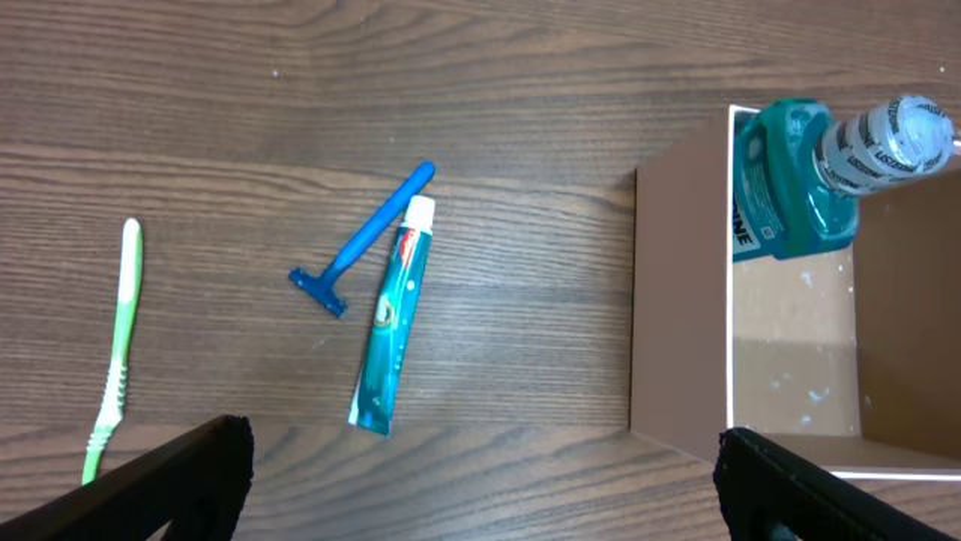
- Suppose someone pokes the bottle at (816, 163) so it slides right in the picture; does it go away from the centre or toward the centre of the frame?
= away from the centre
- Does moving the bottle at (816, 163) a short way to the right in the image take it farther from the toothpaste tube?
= yes
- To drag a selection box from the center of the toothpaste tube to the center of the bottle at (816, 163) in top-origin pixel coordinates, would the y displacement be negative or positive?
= negative
